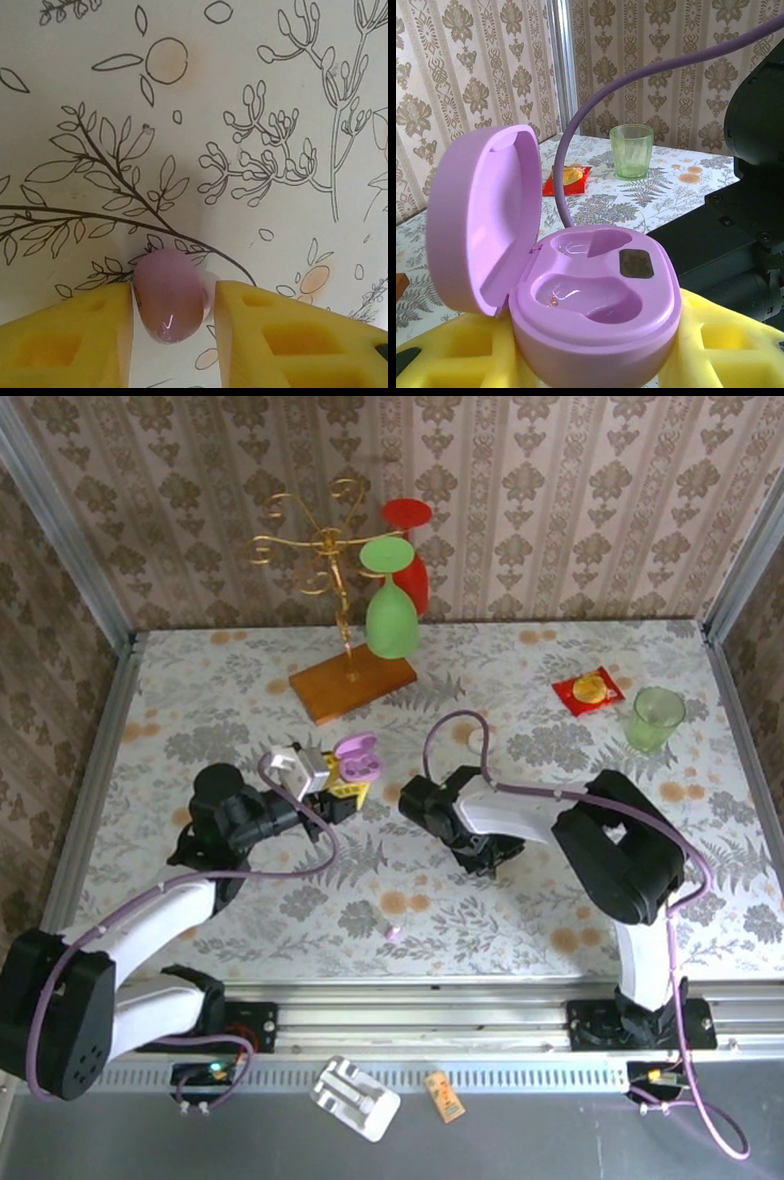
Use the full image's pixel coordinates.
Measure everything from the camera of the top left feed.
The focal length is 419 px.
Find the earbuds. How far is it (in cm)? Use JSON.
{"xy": [169, 296], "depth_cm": 8.7}
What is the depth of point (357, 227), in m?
0.135
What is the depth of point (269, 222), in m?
0.112
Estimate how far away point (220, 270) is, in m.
0.109
